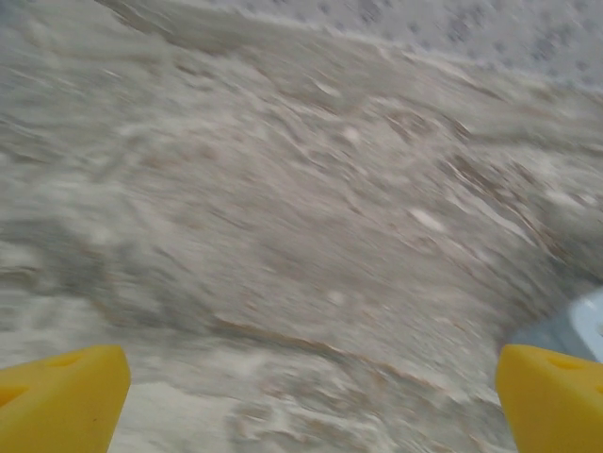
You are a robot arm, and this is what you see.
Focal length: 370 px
Is the camera more than 10 cm away from point (45, 276)?
Answer:
Yes.
Is the camera more than 80 cm away from point (306, 35)?
Answer:
No.
Is the camera more than 50 cm away from point (27, 241)?
Answer:
No.
Is the camera more than 55 cm away from point (374, 276)?
Answer:
No.
